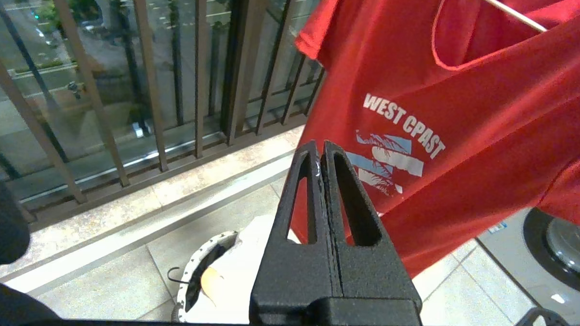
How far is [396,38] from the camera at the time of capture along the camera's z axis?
1.301 feet

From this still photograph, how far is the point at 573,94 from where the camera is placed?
12.18 inches

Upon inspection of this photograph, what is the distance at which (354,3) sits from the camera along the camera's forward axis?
1.335 feet

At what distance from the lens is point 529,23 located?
12.37 inches

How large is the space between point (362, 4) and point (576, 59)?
0.229m

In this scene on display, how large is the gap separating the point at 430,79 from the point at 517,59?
8.7 centimetres

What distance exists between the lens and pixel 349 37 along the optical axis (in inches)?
16.70

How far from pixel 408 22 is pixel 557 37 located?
0.145m

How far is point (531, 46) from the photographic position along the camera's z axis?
31.4 centimetres

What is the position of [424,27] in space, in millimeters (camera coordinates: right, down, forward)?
(156, -157, 365)

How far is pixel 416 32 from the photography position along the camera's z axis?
37.5cm

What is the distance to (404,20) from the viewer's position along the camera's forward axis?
381 millimetres

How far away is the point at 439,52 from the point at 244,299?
2.750 ft

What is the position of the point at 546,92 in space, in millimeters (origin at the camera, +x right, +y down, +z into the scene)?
(261, -72, 318)

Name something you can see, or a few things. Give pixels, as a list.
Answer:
- washing machine door (560,247)
